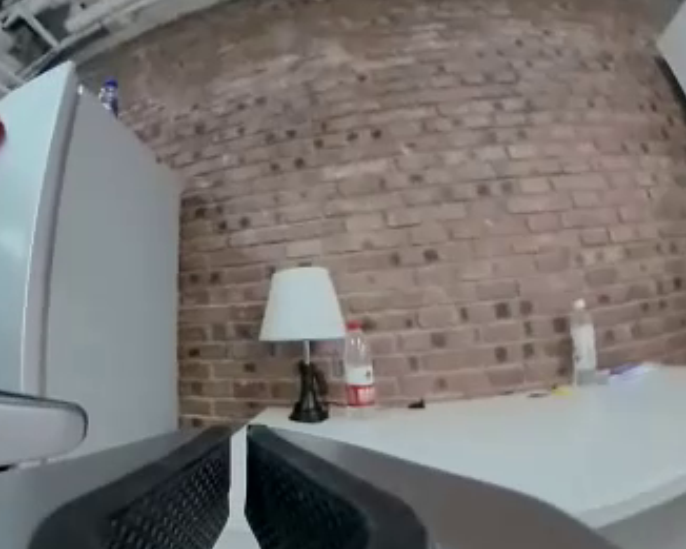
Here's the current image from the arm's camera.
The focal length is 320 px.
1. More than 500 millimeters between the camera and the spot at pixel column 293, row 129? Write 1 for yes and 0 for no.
1
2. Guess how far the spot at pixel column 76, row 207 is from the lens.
Around 45.1 centimeters
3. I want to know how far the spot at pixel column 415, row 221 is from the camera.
Around 95.9 centimeters
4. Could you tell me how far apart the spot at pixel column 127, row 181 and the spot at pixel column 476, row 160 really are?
Around 101.3 centimeters
